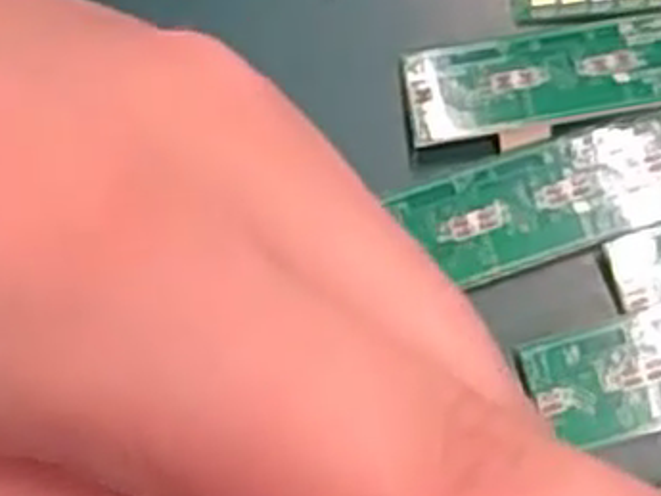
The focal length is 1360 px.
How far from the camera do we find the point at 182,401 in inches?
4.26

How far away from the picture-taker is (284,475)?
11.0cm

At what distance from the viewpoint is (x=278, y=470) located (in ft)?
0.361

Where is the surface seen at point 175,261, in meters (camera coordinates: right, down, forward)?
(-0.013, 0.001, 0.113)

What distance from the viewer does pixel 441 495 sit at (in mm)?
111

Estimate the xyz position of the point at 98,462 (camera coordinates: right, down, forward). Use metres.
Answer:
(-0.019, 0.018, 0.113)

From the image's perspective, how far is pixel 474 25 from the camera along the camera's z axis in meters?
0.211

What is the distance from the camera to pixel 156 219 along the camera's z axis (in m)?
0.113

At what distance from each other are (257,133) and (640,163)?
0.093 meters

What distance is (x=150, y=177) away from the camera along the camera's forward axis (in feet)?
0.376

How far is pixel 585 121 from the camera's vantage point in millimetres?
200

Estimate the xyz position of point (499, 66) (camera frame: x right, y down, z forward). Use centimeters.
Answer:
(2.5, -2.7, 20.5)

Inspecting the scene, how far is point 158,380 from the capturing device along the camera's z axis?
0.108 m
